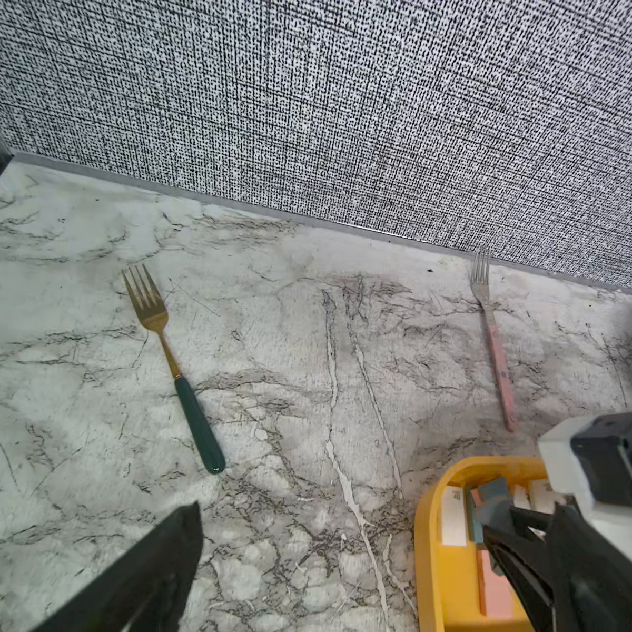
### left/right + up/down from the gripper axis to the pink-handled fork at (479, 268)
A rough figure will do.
0.15 metres to the right and 0.06 metres down.

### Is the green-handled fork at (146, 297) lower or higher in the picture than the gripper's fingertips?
Higher.

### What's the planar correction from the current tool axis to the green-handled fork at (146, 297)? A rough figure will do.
0.20 metres to the left and 0.04 metres down.

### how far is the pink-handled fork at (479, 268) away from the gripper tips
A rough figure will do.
0.40 metres.

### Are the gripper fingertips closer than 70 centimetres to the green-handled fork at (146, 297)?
Yes.

